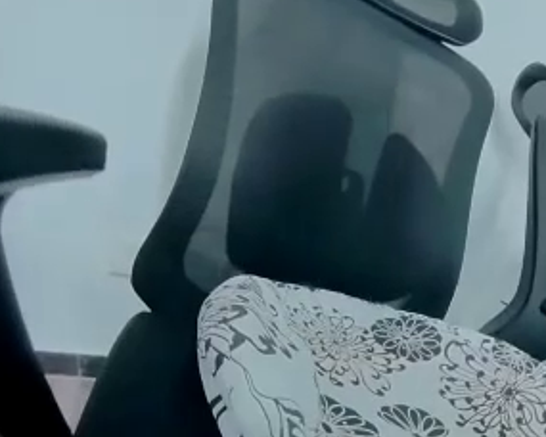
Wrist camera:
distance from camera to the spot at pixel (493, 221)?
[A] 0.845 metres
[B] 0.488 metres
[A]
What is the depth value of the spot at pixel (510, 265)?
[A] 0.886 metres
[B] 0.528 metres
[A]
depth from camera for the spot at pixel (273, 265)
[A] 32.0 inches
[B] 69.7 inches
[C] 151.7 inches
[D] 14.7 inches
[D]
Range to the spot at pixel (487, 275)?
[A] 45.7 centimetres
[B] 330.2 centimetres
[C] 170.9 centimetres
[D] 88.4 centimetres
[D]
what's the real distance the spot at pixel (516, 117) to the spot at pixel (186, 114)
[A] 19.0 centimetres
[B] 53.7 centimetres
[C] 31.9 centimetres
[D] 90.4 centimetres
[D]
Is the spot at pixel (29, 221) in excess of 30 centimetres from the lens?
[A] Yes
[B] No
[A]
